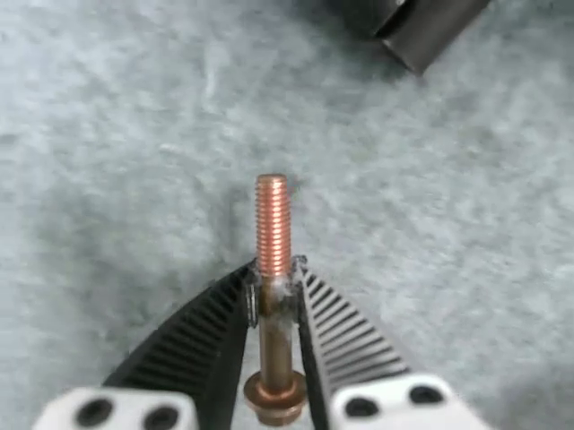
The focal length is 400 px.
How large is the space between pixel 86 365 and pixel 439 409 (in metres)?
0.169

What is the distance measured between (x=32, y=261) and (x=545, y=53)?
200mm

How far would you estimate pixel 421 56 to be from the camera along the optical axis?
0.367ft

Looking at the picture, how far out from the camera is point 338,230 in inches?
5.82

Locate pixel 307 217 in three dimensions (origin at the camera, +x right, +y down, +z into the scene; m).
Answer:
(0.007, 0.000, 0.147)

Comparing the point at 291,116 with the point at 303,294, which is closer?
the point at 303,294

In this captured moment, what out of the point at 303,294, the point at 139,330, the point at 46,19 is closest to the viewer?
the point at 303,294

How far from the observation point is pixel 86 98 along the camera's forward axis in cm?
14.1

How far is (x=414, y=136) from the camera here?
133mm

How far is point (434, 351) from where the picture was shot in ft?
0.530

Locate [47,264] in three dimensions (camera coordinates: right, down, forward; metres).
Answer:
(-0.099, 0.020, 0.168)

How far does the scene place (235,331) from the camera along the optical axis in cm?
10.3

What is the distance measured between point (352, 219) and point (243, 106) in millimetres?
55

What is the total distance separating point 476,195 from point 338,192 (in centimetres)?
4.6

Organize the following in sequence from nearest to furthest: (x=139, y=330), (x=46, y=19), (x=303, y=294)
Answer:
(x=303, y=294)
(x=46, y=19)
(x=139, y=330)

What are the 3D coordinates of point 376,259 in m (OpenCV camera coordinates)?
(0.033, 0.016, 0.150)

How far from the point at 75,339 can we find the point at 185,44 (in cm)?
13.6

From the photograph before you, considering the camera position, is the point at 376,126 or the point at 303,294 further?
the point at 376,126

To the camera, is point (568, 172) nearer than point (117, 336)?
Yes

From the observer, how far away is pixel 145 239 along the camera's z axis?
0.520ft

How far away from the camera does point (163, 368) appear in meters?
0.086

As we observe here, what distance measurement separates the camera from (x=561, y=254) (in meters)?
0.141

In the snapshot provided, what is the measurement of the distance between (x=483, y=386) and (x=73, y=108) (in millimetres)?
189
